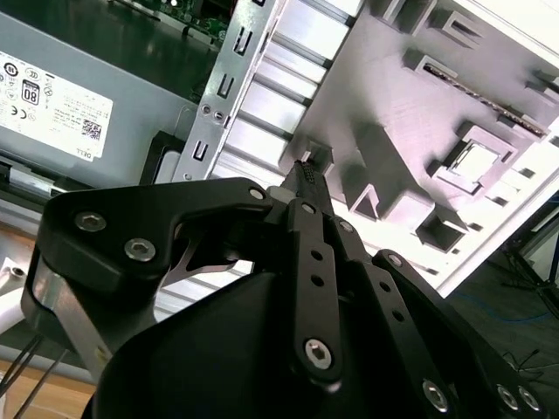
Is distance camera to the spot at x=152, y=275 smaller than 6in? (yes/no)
yes
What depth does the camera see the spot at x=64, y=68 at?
It's roughly 178mm from the lens.
